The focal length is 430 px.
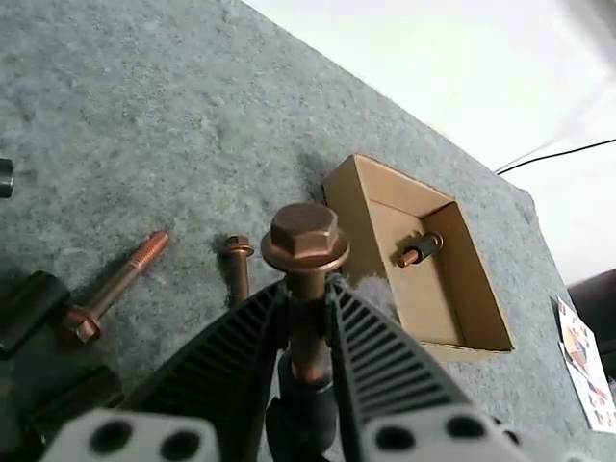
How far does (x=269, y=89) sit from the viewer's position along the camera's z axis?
0.374 meters

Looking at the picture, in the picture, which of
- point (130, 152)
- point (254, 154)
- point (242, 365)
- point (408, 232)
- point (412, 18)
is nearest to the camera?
point (242, 365)

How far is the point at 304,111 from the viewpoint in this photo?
39.5cm

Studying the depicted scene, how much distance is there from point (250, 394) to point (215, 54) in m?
0.313

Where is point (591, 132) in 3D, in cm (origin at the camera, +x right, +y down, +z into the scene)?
(41.7, -14.4, 64.3)

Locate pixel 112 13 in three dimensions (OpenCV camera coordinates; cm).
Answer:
(-13.2, -14.5, 29.2)

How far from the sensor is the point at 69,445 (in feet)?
0.229

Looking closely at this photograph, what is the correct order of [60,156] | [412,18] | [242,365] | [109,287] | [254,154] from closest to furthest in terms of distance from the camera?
1. [242,365]
2. [109,287]
3. [60,156]
4. [254,154]
5. [412,18]

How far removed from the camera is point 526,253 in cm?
58.9

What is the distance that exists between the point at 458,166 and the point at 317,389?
20.38 inches

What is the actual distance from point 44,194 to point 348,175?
0.663 feet

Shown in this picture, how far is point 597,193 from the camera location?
76.6cm

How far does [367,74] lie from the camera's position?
506mm

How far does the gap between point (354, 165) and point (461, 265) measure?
0.501 ft

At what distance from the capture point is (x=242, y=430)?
0.285ft

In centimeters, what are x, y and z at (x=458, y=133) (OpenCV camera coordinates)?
(20.9, -13.5, 60.9)

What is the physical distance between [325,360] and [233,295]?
13.1cm

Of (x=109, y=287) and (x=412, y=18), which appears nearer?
(x=109, y=287)

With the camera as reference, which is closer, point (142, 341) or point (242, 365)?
point (242, 365)

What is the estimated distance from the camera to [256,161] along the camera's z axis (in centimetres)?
31.7

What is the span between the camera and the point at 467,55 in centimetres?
50.3

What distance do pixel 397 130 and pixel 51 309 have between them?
0.420 m

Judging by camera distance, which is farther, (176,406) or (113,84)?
(113,84)
